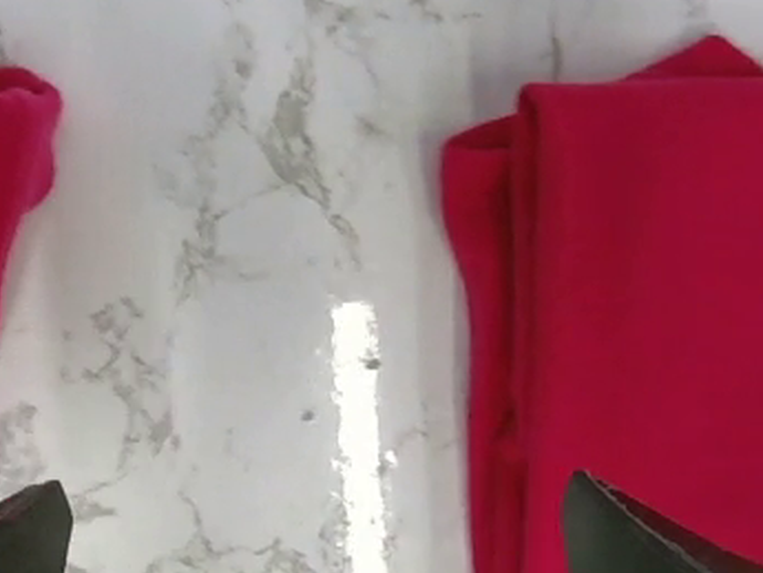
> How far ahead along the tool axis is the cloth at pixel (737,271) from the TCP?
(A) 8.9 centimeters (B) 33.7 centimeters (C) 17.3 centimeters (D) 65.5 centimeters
A
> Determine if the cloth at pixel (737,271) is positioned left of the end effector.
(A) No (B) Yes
A
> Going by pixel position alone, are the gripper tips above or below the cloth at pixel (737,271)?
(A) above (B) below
B
